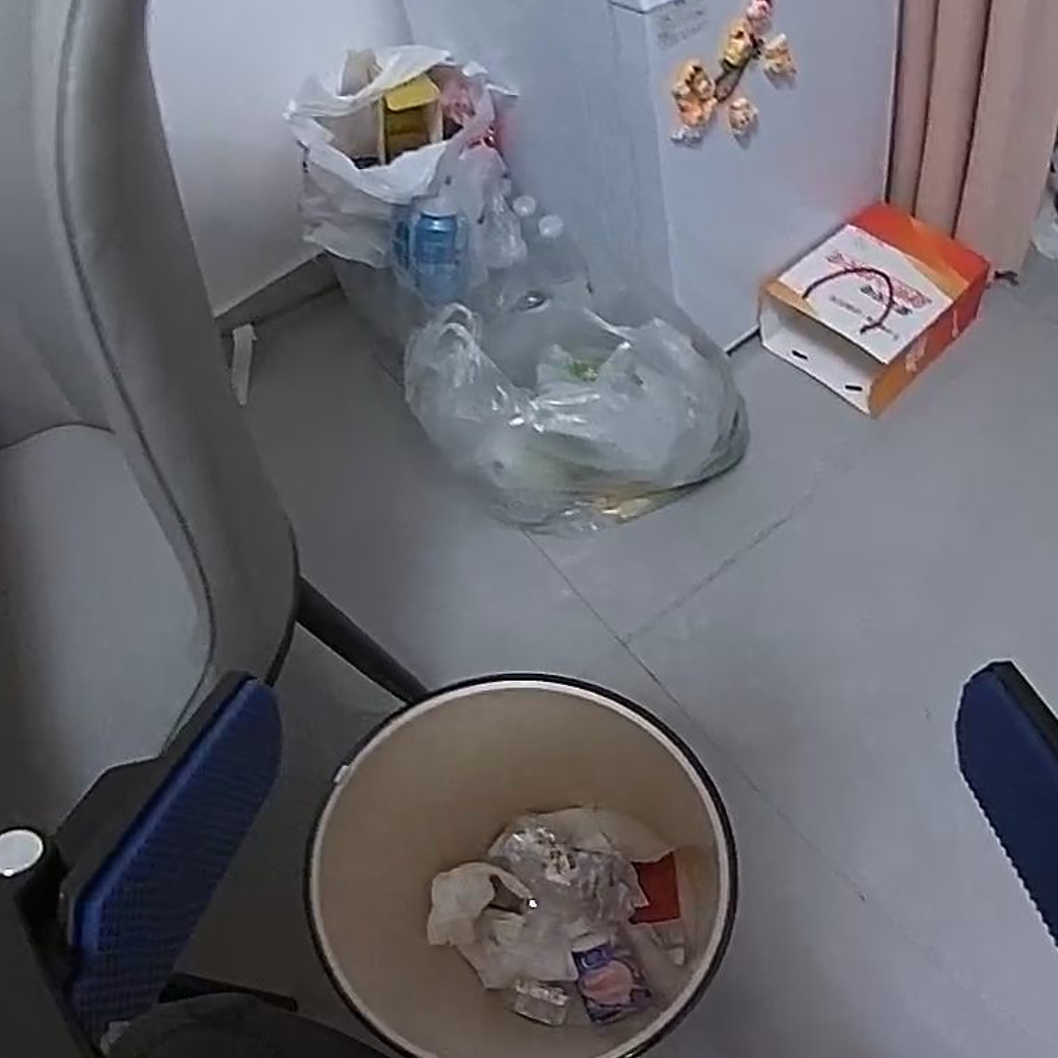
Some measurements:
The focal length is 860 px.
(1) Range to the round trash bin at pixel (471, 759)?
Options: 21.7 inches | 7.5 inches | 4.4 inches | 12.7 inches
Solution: 21.7 inches
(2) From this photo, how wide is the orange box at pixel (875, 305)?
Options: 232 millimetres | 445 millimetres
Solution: 232 millimetres
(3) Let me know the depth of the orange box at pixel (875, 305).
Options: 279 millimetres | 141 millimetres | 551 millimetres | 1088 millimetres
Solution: 1088 millimetres
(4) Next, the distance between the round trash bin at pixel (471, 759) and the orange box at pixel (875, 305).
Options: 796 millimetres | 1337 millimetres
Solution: 796 millimetres
